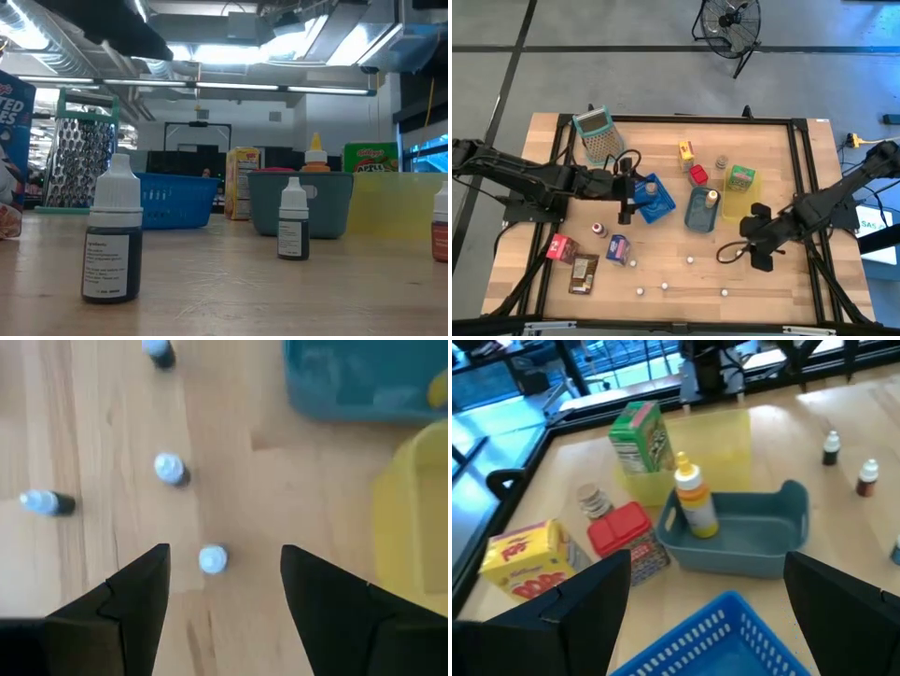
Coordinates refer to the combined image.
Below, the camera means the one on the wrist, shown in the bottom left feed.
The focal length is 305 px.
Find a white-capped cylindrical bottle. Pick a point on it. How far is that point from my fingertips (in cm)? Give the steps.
Where the fingertips would meet: pixel (229, 558), depth ≈ 10.9 cm
White-capped cylindrical bottle: pixel (213, 562), depth ≈ 18.6 cm
Forward = object depth - fingertip depth = 18.6 - 10.9 = 7.7 cm
Right of the fingertips ≈ -0.3 cm
Down from the fingertips ≈ 1.5 cm
Total distance = √(forward² + right² + down²) = √(7.7² + (-0.3)² + 1.5²) = 7.9 cm
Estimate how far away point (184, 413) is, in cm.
23.9
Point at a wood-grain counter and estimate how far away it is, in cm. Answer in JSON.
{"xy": [89, 451], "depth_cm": 24.9}
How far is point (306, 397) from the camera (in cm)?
21.6
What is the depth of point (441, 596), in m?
0.20
